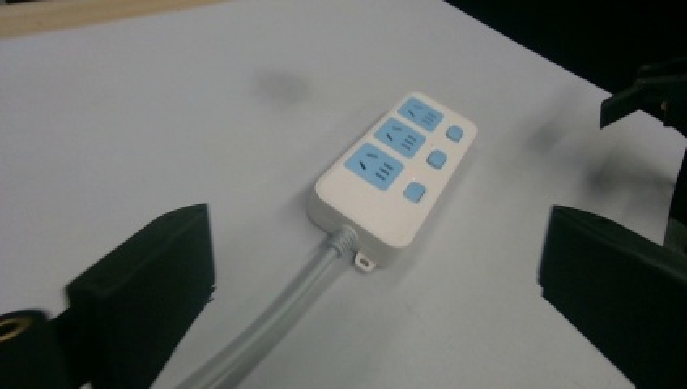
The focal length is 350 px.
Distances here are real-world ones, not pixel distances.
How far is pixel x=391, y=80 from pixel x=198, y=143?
21.3 cm
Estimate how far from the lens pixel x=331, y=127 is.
30.6 cm
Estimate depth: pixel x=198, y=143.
26.1 cm
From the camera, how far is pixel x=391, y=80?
37.5 cm
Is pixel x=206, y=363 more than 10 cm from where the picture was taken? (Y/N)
Y
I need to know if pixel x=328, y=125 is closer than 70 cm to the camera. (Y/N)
Y
